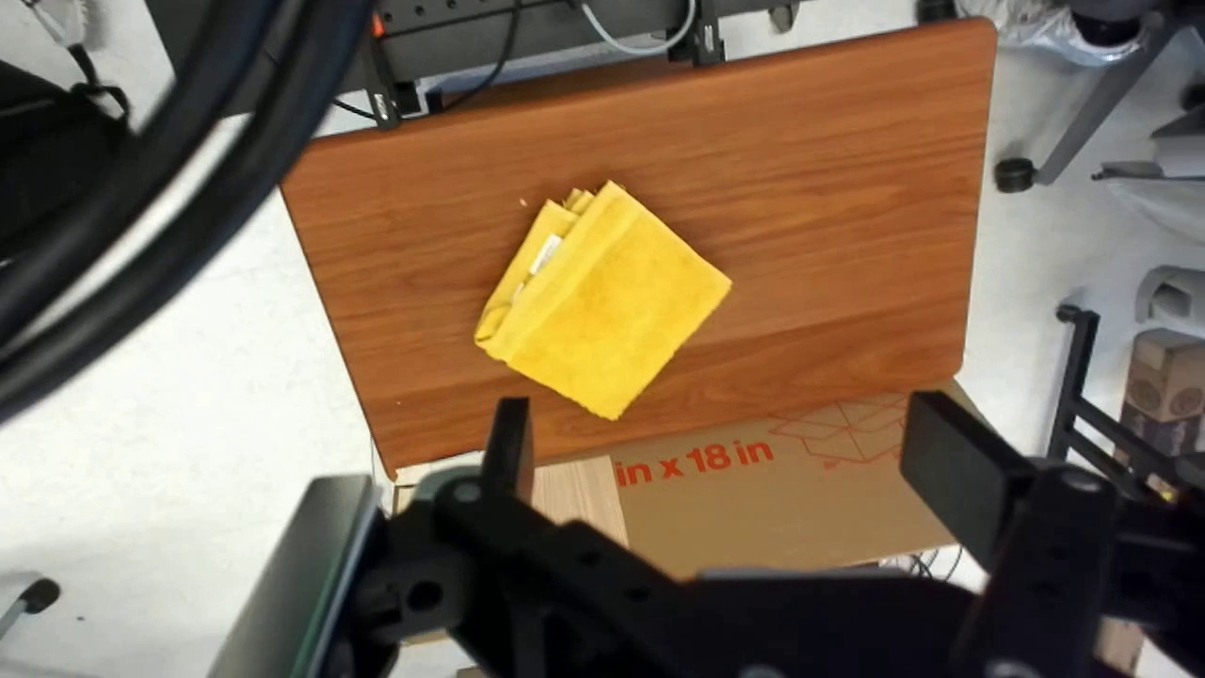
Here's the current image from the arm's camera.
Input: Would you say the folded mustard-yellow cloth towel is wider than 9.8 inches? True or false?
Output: False.
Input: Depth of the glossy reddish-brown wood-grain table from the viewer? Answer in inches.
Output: Measured from the camera, the glossy reddish-brown wood-grain table is 23.4 inches away.
